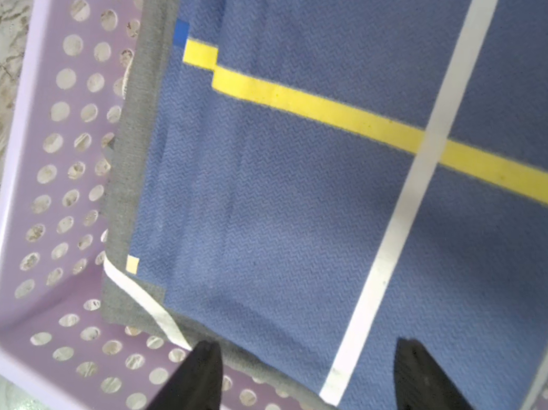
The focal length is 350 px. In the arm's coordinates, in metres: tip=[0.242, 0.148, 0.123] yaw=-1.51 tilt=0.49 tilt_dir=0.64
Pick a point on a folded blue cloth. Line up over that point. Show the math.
Folded blue cloth: at (357, 34)
Going straight down, the gripper lands at: (345, 287)
Offset right in the picture: about 0.005 m
Offset up in the picture: about 0.091 m
Picture right, in the arm's axes = (cos(yaw), sin(yaw)) = (cos(-1.51), sin(-1.51)) = (0.061, -0.998)
Picture up, in the arm's axes = (-sin(yaw), cos(yaw)) = (0.998, 0.061)
Move = offset right * picture right + offset up * picture up = 0.005 * (0.061, -0.998) + 0.091 * (0.998, 0.061) = (0.091, 0.001) m
New position = tip + move = (0.242, 0.148) + (0.091, 0.001) = (0.333, 0.149) m
Distance to move = sqrt(0.091^2 + 0.001^2) = 0.091 m
Already lined up (within 0.02 m)? 0.091 >= 0.02, so no
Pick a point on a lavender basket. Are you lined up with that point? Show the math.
Lavender basket: at (73, 118)
Going straight down, the gripper lands at: (345, 287)
Offset right in the picture: about -0.130 m
Offset up in the picture: about 0.063 m
Picture right, in the arm's axes = (cos(yaw), sin(yaw)) = (cos(-1.51), sin(-1.51)) = (0.061, -0.998)
Picture up, in the arm's axes = (-sin(yaw), cos(yaw)) = (0.998, 0.061)
Move = offset right * picture right + offset up * picture up = -0.130 * (0.061, -0.998) + 0.063 * (0.998, 0.061) = (0.055, 0.134) m
New position = tip + move = (0.242, 0.148) + (0.055, 0.134) = (0.297, 0.282) m
Distance to move = sqrt(0.055^2 + 0.134^2) = 0.145 m
Lined up (within 0.02 m)? 0.145 >= 0.02, so no
